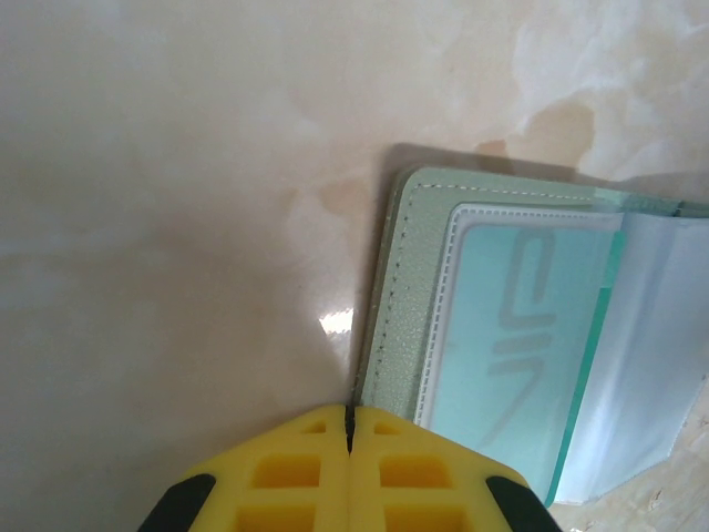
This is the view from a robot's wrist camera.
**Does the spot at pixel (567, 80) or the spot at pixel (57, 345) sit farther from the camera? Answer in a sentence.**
The spot at pixel (567, 80) is the more distant one.

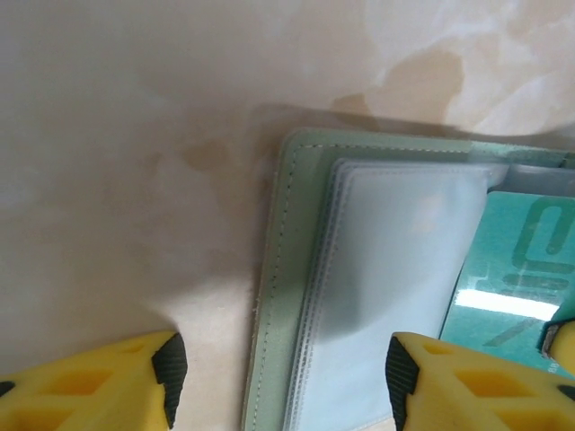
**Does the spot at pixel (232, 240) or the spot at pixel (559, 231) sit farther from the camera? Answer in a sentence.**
The spot at pixel (559, 231) is the more distant one.

